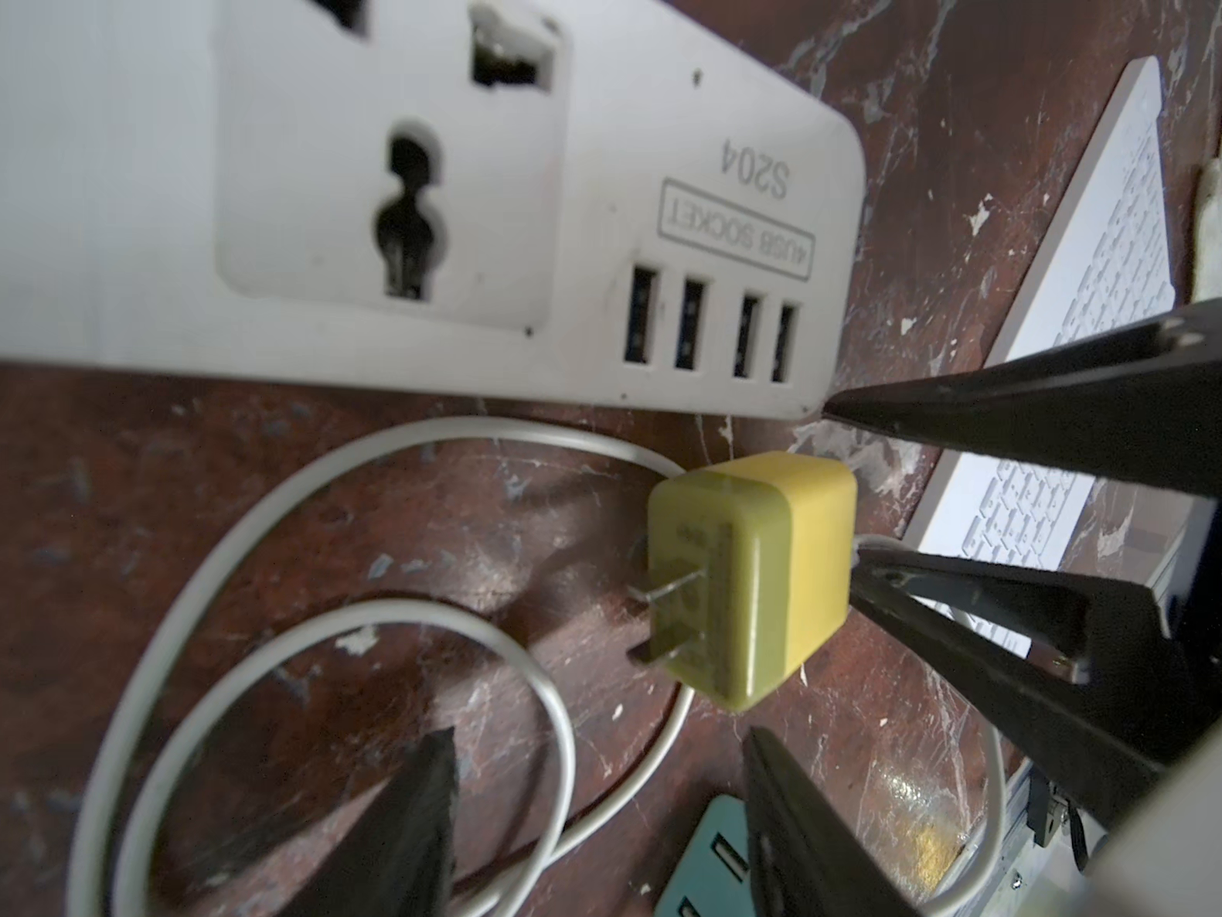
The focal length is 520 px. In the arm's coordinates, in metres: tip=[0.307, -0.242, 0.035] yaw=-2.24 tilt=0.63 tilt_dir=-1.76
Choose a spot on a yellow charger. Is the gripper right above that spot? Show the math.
Yellow charger: at (753, 519)
Spot straight below the gripper: (558, 708)
Offset right in the image ≈ 0.027 m
Offset up in the image ≈ 0.040 m
Image right, in the arm's axes = (cos(yaw), sin(yaw)) = (cos(-2.24), sin(-2.24)) = (-0.620, -0.784)
Image up, in the arm's axes = (-sin(yaw), cos(yaw)) = (0.784, -0.620)
Move = offset right * image right + offset up * image up = 0.027 * (-0.620, -0.784) + 0.040 * (0.784, -0.620) = (0.015, -0.046) m
Target = tip + move = (0.307, -0.242) + (0.015, -0.046) = (0.322, -0.288) m
Distance to move = sqrt(0.015^2 + (-0.046)^2) = 0.048 m
Lined up (within 0.02 m)? 0.048 >= 0.02, so no
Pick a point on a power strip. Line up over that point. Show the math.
Power strip: at (502, 198)
Spot straight below the gripper: (558, 708)
Offset right in the image ≈ -0.020 m
Offset up in the image ≈ 0.085 m
Image right, in the arm's axes = (cos(yaw), sin(yaw)) = (cos(-2.24), sin(-2.24)) = (-0.620, -0.784)
Image up, in the arm's axes = (-sin(yaw), cos(yaw)) = (0.784, -0.620)
Move = offset right * image right + offset up * image up = -0.020 * (-0.620, -0.784) + 0.085 * (0.784, -0.620) = (0.079, -0.037) m
Target = tip + move = (0.307, -0.242) + (0.079, -0.037) = (0.386, -0.279) m
Distance to move = sqrt(0.079^2 + (-0.037)^2) = 0.087 m
Lined up to begin with (within 0.02 m)? 0.087 >= 0.02, so no
